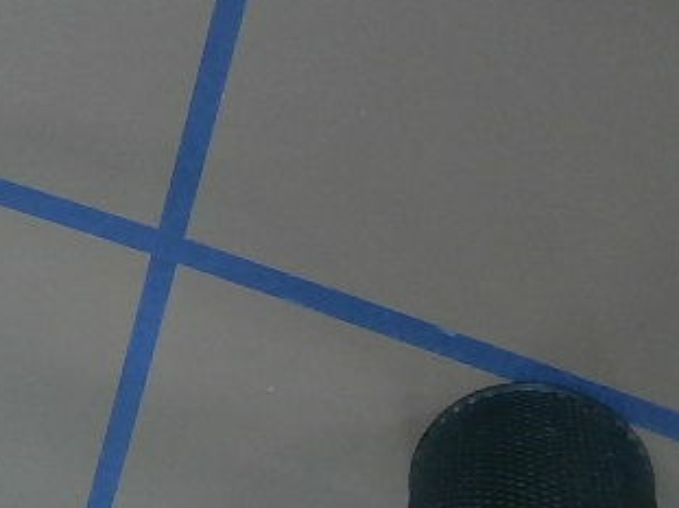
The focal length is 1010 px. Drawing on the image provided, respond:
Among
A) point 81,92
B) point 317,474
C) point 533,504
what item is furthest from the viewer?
point 317,474

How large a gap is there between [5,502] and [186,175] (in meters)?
0.161

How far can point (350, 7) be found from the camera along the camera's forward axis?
0.326 m

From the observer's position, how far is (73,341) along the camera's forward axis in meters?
0.373

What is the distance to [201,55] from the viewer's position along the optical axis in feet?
1.103

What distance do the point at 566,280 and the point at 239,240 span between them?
110 mm

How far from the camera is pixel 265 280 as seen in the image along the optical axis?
14.00 inches

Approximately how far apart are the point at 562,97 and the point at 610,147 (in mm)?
22

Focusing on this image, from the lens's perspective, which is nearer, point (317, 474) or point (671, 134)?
point (671, 134)

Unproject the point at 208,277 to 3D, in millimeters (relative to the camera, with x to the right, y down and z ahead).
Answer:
(-47, 9, 359)

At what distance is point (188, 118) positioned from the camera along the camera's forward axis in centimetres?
34.3

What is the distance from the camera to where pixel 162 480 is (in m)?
0.385

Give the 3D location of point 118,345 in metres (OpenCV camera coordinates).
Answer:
(-0.082, 0.034, 0.371)

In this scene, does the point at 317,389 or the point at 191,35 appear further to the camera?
the point at 317,389

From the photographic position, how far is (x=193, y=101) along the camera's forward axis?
34.1cm

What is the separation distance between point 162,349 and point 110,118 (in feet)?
0.284

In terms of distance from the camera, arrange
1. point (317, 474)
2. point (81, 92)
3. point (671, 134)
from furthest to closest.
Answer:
point (317, 474)
point (81, 92)
point (671, 134)

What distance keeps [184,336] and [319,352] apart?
0.164 ft

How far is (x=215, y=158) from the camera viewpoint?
0.346 meters

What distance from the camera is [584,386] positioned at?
35.0 centimetres

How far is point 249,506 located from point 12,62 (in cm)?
18.6

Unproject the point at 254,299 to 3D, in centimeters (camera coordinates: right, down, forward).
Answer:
(-3.0, 1.6, 35.8)

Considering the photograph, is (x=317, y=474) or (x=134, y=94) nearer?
(x=134, y=94)
